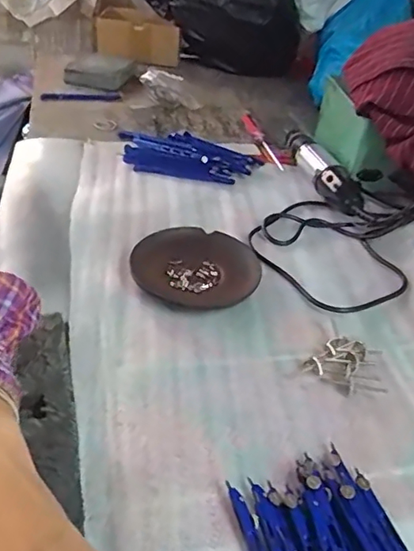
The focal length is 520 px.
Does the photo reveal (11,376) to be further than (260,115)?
No

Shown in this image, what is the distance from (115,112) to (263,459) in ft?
1.929

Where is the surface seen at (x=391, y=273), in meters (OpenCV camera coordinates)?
(0.178, -0.002, 0.508)

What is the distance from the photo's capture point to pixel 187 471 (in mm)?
320

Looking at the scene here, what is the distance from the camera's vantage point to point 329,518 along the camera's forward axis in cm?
29.3

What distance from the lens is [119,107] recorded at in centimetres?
78.6

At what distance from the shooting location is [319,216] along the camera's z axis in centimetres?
58.1

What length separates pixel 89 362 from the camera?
1.244 ft

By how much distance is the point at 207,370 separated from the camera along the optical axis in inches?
15.34

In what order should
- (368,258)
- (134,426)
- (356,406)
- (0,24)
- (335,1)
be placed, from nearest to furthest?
(134,426) → (356,406) → (368,258) → (335,1) → (0,24)

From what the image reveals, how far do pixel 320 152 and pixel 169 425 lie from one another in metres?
0.423

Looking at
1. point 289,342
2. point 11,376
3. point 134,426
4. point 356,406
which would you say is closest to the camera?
point 11,376

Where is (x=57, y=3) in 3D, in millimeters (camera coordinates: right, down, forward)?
(-344, -625, 1181)

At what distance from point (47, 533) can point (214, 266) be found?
0.982 feet

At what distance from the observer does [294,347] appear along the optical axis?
1.379 ft

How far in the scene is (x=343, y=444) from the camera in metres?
0.351

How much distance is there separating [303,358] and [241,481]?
12.4 centimetres

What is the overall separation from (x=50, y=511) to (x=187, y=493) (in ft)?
0.352

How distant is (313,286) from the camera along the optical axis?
48.0 centimetres

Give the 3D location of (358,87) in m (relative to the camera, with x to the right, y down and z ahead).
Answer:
(0.177, -0.221, 0.613)

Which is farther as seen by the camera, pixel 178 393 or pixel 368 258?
pixel 368 258

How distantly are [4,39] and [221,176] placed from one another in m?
0.904

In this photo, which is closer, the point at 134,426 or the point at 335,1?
the point at 134,426
